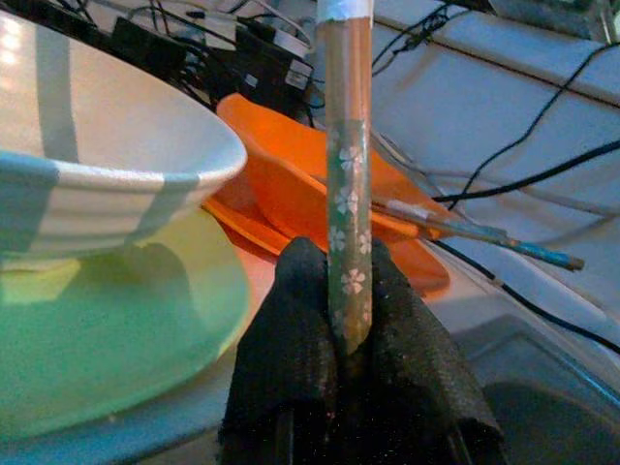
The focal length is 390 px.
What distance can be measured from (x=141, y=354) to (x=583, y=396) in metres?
0.312

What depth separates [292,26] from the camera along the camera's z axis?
0.599m

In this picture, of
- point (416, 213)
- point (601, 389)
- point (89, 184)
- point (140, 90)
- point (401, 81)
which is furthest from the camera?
point (401, 81)

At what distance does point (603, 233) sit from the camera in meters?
0.347

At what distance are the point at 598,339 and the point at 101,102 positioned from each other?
0.420m

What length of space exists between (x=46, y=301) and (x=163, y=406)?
2.19 inches

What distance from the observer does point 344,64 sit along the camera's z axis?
0.211ft

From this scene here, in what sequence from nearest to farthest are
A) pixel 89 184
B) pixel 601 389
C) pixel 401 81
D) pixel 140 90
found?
pixel 89 184, pixel 140 90, pixel 601 389, pixel 401 81

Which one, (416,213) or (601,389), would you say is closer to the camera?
(416,213)

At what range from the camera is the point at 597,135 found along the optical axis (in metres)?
0.349

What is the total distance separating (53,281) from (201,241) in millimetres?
72

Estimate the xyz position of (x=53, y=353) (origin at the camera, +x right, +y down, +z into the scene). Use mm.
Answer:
(-77, 38, 121)

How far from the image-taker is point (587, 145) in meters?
0.354

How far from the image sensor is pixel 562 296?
1.201 ft

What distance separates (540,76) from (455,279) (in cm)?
21.4

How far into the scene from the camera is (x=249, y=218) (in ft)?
0.808

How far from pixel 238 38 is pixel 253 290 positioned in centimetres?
42.1

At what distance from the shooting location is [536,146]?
386 millimetres

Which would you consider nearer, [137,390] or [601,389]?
[137,390]

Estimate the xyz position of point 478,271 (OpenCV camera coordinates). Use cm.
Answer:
(17.7, 4.5, 40.5)

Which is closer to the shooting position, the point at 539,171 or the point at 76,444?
the point at 76,444

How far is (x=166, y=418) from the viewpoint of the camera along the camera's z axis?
117 mm

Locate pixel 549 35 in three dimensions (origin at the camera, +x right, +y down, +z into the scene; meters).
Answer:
(0.230, -0.182, 0.369)
